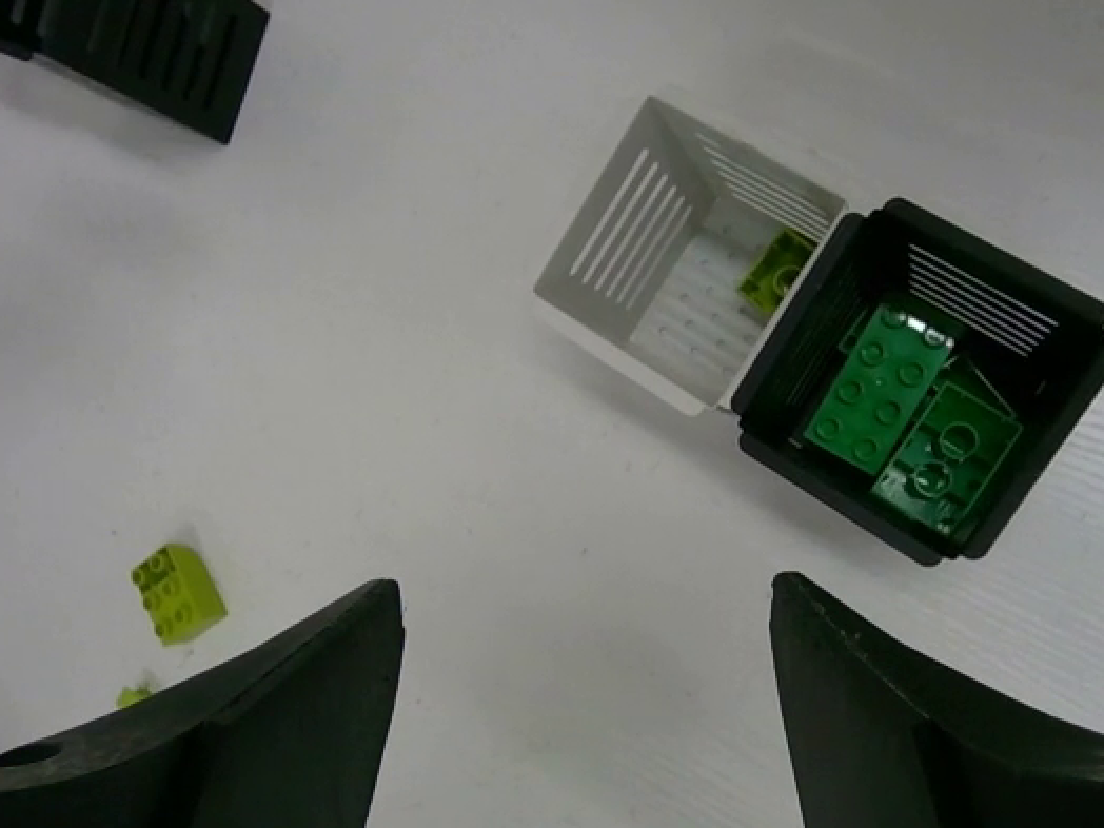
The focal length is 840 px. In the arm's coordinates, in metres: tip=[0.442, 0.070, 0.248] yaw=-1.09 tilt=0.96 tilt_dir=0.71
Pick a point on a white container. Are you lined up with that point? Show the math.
White container: pixel (687, 205)
Spot straight below the gripper: (767, 553)
Offset right in the picture ≈ -0.024 m
Offset up in the picture ≈ 0.144 m
Picture right, in the arm's axes = (cos(yaw), sin(yaw)) = (cos(-1.09), sin(-1.09)) = (0.462, -0.887)
Picture up, in the arm's axes = (-sin(yaw), cos(yaw)) = (0.887, 0.462)
Move = offset right × picture right + offset up × picture up = -0.024 × (0.462, -0.887) + 0.144 × (0.887, 0.462) = (0.117, 0.088) m
New position = tip + move = (0.442, 0.070) + (0.117, 0.088) = (0.559, 0.158) m
Length of the move = √(0.117² + 0.088²) = 0.146 m
Lined up (within 0.02 m)? 0.146 ≥ 0.02, so no
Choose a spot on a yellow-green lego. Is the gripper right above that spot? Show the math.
Yellow-green lego: pixel (182, 601)
Spot straight below the gripper: (767, 553)
Offset right in the picture ≈ -0.311 m
Offset up in the picture ≈ -0.024 m
Picture right, in the arm's axes = (cos(yaw), sin(yaw)) = (cos(-1.09), sin(-1.09)) = (0.462, -0.887)
Picture up, in the arm's axes = (-sin(yaw), cos(yaw)) = (0.887, 0.462)
Move = offset right × picture right + offset up × picture up = -0.311 × (0.462, -0.887) + (-0.024) × (0.887, 0.462) = (-0.165, 0.265) m
New position = tip + move = (0.442, 0.070) + (-0.165, 0.265) = (0.277, 0.335) m
Length of the move = √((-0.165)² + 0.265²) = 0.312 m
Lined up (within 0.02 m)? 0.312 ≥ 0.02, so no
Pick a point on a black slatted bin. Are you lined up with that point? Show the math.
Black slatted bin: pixel (928, 373)
Spot straight below the gripper: (767, 553)
Offset right in the picture ≈ 0.065 m
Offset up in the picture ≈ 0.066 m
Picture right, in the arm's axes = (cos(yaw), sin(yaw)) = (cos(-1.09), sin(-1.09)) = (0.462, -0.887)
Picture up, in the arm's axes = (-sin(yaw), cos(yaw)) = (0.887, 0.462)
Move = offset right × picture right + offset up × picture up = 0.065 × (0.462, -0.887) + 0.066 × (0.887, 0.462) = (0.089, -0.027) m
New position = tip + move = (0.442, 0.070) + (0.089, -0.027) = (0.531, 0.043) m
Length of the move = √(0.089² + (-0.027)²) = 0.093 m
Lined up (within 0.02 m)? 0.093 ≥ 0.02, so no
